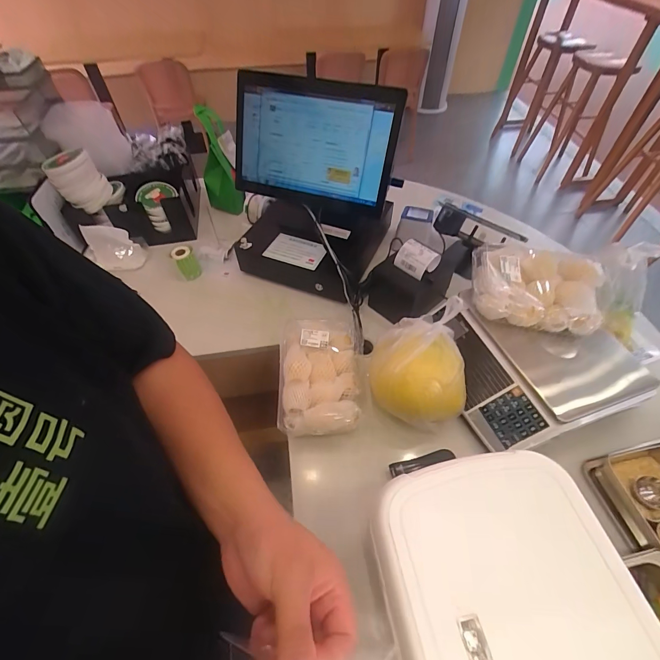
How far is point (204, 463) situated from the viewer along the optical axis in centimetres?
30.9

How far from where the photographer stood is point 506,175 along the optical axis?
7.348 ft

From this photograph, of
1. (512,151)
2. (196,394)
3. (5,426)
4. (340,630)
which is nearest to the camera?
(5,426)

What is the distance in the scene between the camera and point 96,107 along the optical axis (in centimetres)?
82.1

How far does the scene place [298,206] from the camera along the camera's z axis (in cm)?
78.1

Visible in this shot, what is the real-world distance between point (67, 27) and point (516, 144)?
2.146 meters

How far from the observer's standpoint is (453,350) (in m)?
0.608

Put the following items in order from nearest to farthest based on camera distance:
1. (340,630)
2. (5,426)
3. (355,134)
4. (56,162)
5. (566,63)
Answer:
(5,426) → (340,630) → (355,134) → (56,162) → (566,63)

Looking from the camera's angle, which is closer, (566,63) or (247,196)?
(247,196)

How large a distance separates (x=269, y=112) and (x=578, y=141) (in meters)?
1.956

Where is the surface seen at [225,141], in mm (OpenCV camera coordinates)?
(-254, -459, 846)

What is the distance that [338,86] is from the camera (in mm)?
557

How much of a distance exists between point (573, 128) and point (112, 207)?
7.138 ft

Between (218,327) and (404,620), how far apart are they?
2.161 feet

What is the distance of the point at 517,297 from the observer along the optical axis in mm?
633

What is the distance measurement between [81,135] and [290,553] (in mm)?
981

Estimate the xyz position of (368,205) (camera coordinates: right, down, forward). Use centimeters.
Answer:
(8.2, -26.3, 73.3)

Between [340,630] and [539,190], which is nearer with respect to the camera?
[340,630]

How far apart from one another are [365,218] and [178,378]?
1.881 feet

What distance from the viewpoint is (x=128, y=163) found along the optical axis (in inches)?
33.96

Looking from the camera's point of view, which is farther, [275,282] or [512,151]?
[512,151]

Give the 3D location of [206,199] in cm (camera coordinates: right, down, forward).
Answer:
(-36.2, -38.4, 101.9)

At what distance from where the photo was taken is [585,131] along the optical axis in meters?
1.784
